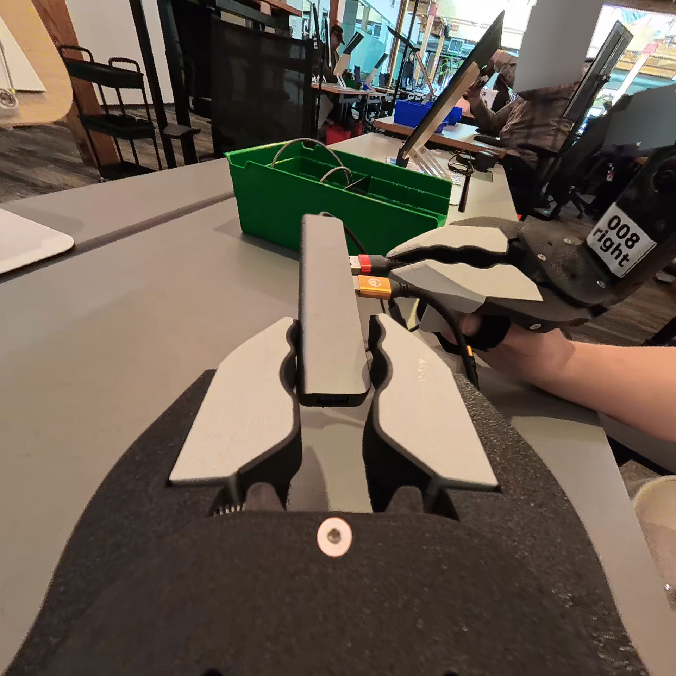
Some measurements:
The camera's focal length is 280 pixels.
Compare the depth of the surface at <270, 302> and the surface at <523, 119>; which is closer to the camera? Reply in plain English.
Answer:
The surface at <270, 302> is closer.
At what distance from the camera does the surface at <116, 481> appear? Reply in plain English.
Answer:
The surface at <116, 481> sits about 61mm away.
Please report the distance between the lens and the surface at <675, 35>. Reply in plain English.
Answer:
Roughly 3948mm from the viewpoint.
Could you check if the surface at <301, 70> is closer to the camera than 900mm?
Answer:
no
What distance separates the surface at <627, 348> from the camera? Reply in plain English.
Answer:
Close to 273mm.
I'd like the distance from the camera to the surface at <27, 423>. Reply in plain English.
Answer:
About 187mm from the camera.
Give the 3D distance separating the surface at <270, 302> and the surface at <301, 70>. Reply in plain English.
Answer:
~1539mm
